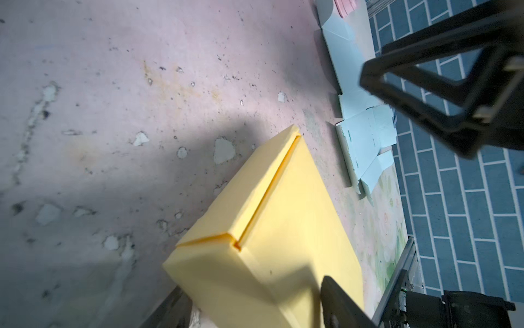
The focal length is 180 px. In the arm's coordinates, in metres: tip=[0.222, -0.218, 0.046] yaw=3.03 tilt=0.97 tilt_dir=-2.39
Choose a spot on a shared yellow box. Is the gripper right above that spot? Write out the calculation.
Shared yellow box: at (268, 251)
Where the gripper would land: (253, 286)
Error right in the image ≈ -0.012 m (measured parallel to the ground, though from here the point appears right of the landing spot)
Error up in the image ≈ 0.019 m
Image right, in the arm's axes = (cos(yaw), sin(yaw)) = (cos(3.03), sin(3.03)) = (-0.994, 0.111)
Image up, in the arm's axes = (-sin(yaw), cos(yaw)) = (-0.111, -0.994)
Move = error right × image right + error up × image up = -0.012 × (-0.994, 0.111) + 0.019 × (-0.111, -0.994) = (0.010, -0.020) m
Target = tip + move = (0.222, -0.218) + (0.010, -0.020) = (0.232, -0.238) m
Length of the move = √(0.010² + (-0.020)²) = 0.022 m
Lined up (within 0.02 m)? 0.022 ≥ 0.02, so no
